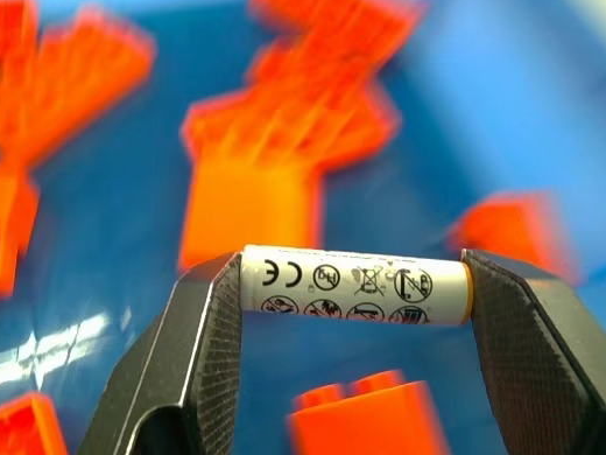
- Judging from the image, how far is the silver battery located at column 353, row 287 from the spot at column 112, row 30 in inches? Leave out the unit.
= 6
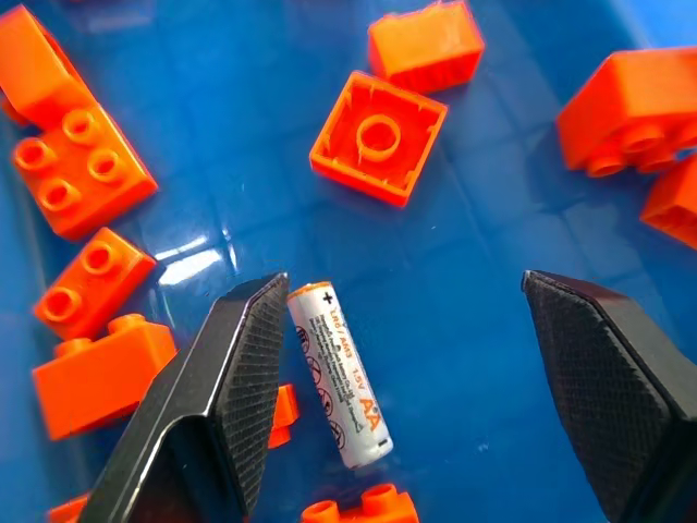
- Judging from the image, how far is the spot at column 374, row 393 from the spot at column 359, row 315 in inches? Leave out the unit.
= 1
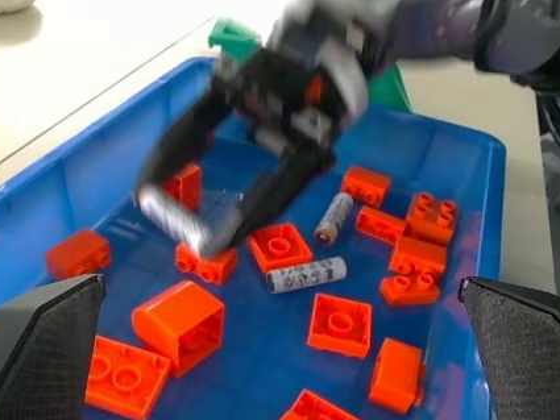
- Judging from the image, how far is the held battery located at column 166, row 211 from the spot at column 29, row 282 in inches? Leave out the unit.
= 3
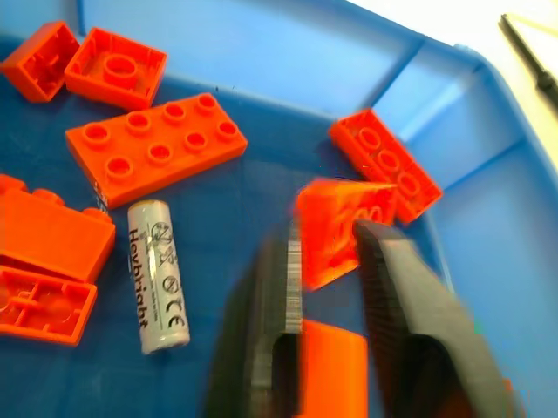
- Judging from the image, how far is the spot at column 216, row 65 from the orange brick located at column 335, row 225 in inches? Leave out the unit.
= 4
